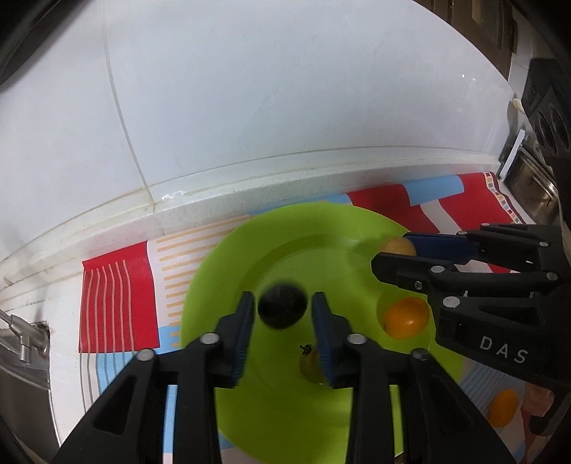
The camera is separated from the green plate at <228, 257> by 16.5 cm.
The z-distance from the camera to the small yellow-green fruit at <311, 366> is 11.0 cm.
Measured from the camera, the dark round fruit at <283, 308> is 10.8 cm away.
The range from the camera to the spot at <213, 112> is 13.5 cm.
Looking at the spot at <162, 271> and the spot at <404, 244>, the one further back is the spot at <162, 271>.
